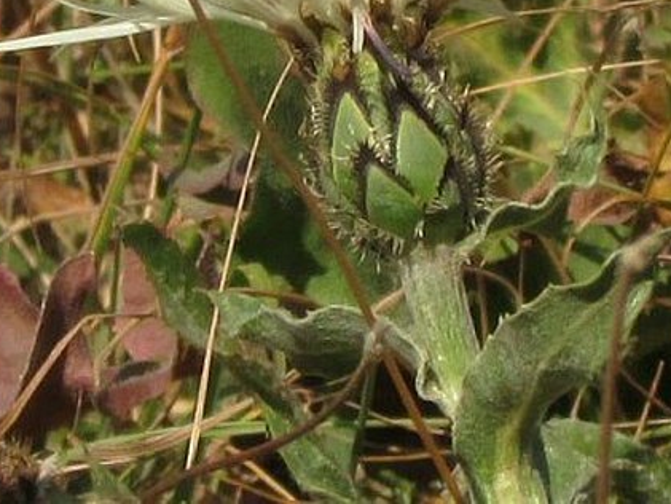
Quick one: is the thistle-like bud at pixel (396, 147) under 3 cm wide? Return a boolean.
true

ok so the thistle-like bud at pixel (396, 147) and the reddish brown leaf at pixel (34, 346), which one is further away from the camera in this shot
the reddish brown leaf

